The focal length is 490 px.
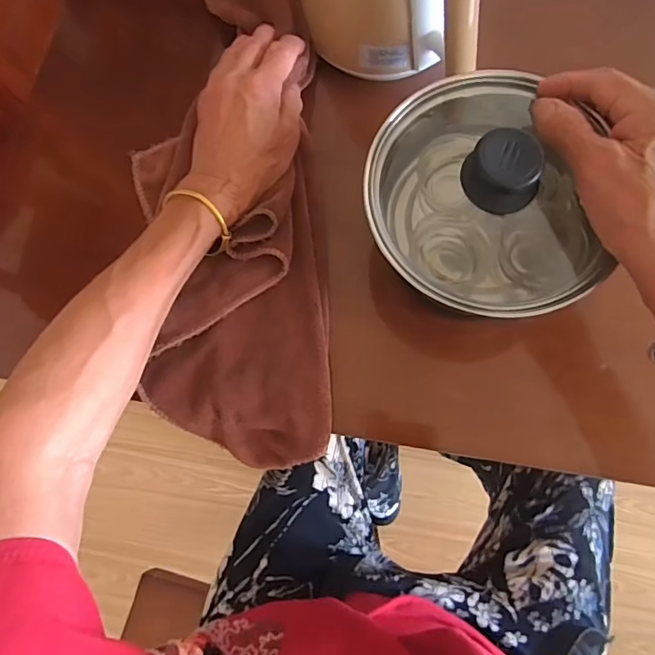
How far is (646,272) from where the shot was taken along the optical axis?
245mm

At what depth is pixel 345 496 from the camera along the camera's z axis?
21.94 inches

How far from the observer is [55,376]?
0.929 feet

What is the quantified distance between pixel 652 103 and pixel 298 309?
0.245 metres

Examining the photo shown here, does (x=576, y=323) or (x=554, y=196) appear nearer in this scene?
(x=554, y=196)

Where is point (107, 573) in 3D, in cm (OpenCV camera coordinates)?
(-43.0, 48.1, 101.5)

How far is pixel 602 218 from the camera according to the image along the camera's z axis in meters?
0.257

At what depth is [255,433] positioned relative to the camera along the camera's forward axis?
0.368m

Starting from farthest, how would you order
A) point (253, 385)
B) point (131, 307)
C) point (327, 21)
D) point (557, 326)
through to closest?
point (557, 326) > point (327, 21) > point (253, 385) > point (131, 307)

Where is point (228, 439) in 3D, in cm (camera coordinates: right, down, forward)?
(-7.2, 8.2, 37.2)

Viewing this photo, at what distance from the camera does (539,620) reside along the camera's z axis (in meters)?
0.469

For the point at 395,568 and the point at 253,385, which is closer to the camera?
the point at 253,385

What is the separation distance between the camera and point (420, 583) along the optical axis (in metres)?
0.484

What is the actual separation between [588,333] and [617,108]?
210 millimetres

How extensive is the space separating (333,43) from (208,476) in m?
0.875

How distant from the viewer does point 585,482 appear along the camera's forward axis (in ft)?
1.711

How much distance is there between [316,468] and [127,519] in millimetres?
654

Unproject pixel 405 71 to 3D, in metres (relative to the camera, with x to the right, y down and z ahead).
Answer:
(0.065, -0.212, 0.393)

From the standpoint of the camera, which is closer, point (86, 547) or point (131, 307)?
point (131, 307)

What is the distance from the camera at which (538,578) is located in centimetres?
49.0

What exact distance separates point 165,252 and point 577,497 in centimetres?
47.9

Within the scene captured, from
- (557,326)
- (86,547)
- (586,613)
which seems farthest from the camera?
(86,547)
